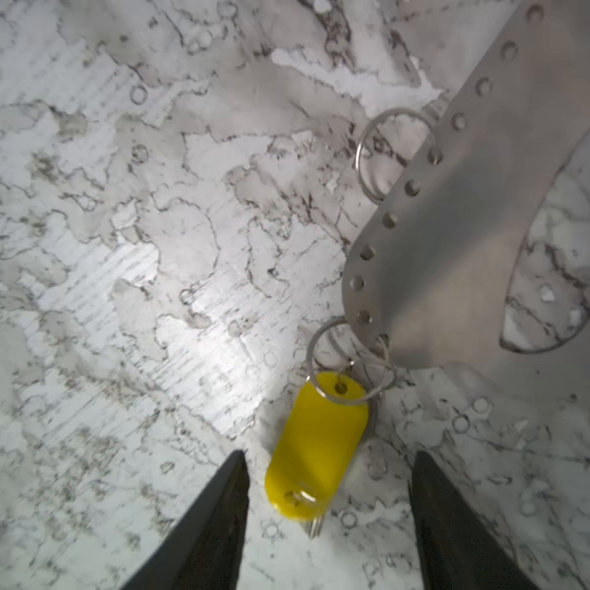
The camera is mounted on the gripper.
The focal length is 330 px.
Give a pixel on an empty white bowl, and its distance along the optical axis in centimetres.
not in the image
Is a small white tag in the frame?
no
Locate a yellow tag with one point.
(x=315, y=444)
